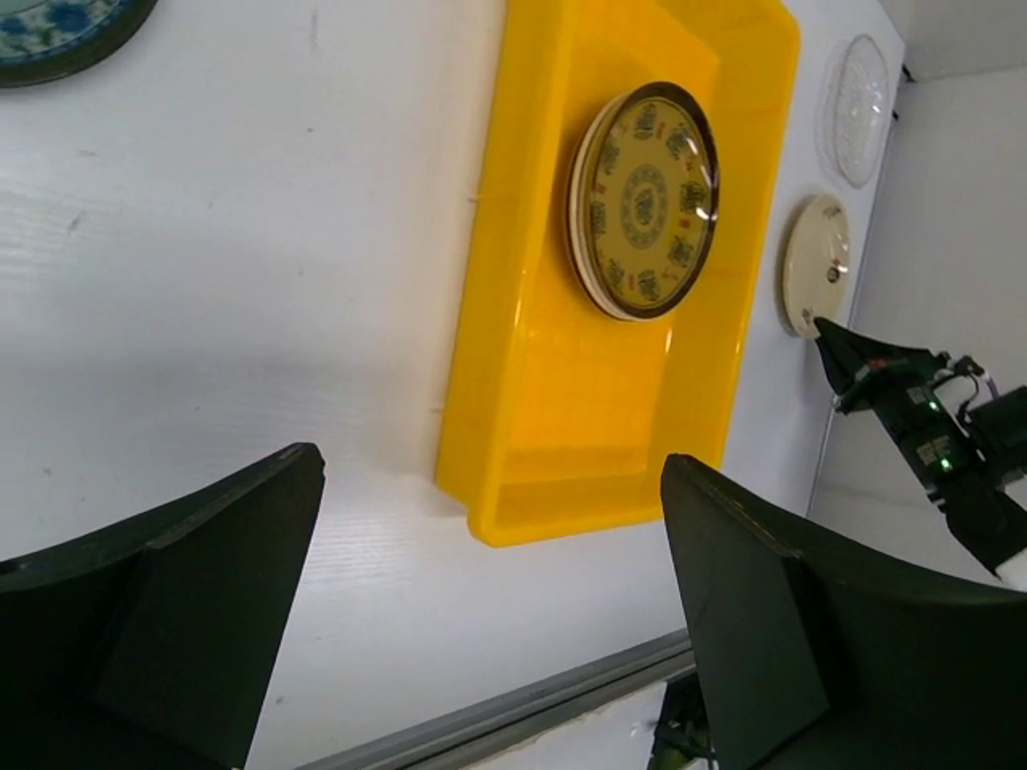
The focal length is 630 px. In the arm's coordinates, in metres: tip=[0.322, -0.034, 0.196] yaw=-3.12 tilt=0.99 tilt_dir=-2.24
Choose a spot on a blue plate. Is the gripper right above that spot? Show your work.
Blue plate: at (52, 39)
Going straight down, the gripper lands at: (217, 372)
Gap right in the picture ≈ -0.049 m
Gap up in the picture ≈ 0.123 m
Picture right, in the arm's axes = (cos(yaw), sin(yaw)) = (cos(-3.12), sin(-3.12)) = (-1.000, -0.022)
Picture up, in the arm's axes = (-sin(yaw), cos(yaw)) = (0.022, -1.000)
Move = gap right * picture right + gap up * picture up = -0.049 * (-1.000, -0.022) + 0.123 * (0.022, -1.000) = (0.052, -0.122) m
New position = tip + move = (0.322, -0.034) + (0.052, -0.122) = (0.374, -0.156) m
Length of the move = sqrt(0.052^2 + (-0.122)^2) = 0.133 m
Lined up (within 0.02 m)? 0.133 >= 0.02, so no
